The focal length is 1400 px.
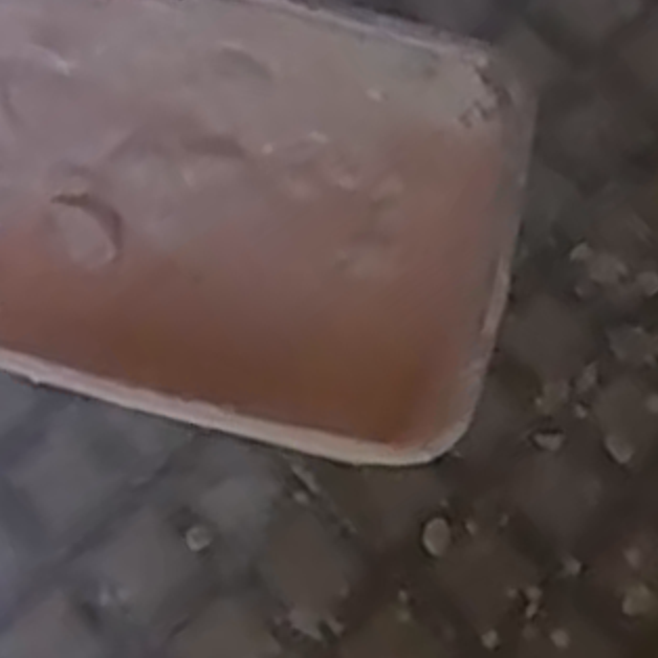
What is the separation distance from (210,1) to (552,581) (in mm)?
941

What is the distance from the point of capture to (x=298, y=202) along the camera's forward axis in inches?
14.69

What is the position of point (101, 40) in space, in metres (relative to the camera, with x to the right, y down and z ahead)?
(-0.061, -0.077, 0.369)

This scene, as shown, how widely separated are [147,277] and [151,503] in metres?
0.867

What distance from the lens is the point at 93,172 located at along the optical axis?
14.57 inches

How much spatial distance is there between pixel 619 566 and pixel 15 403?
541 mm

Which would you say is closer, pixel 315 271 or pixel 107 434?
pixel 315 271

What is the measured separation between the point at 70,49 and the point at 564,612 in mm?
941

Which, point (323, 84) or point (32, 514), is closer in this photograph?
point (323, 84)

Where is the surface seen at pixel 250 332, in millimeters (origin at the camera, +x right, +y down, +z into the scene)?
(-20, 1, 362)

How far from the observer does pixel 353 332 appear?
0.362 meters

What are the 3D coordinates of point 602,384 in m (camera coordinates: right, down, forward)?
(0.243, 0.049, 1.288)

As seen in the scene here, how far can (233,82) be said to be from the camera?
1.226 feet

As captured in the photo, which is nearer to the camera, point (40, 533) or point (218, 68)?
point (218, 68)

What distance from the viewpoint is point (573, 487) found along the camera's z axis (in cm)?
125.3

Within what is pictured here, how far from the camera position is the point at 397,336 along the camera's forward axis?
14.22 inches

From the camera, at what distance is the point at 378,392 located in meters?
0.358

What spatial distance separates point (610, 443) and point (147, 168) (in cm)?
95.7

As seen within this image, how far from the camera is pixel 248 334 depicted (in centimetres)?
36.2

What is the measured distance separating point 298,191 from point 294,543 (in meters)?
0.864

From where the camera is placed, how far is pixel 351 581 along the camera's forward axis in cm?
120.1
